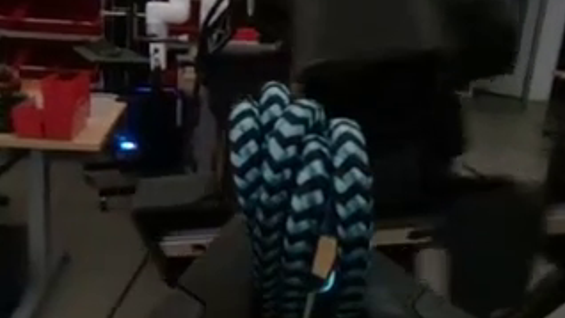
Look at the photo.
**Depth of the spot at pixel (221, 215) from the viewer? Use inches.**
Around 8.2 in

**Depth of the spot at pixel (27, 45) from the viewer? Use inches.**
Around 157.5 in

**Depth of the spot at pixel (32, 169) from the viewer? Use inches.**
Around 87.0 in

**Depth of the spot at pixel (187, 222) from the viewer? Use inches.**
Around 8.3 in

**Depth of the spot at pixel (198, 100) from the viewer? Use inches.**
Around 79.9 in

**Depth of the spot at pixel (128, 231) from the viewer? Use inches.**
Around 122.4 in

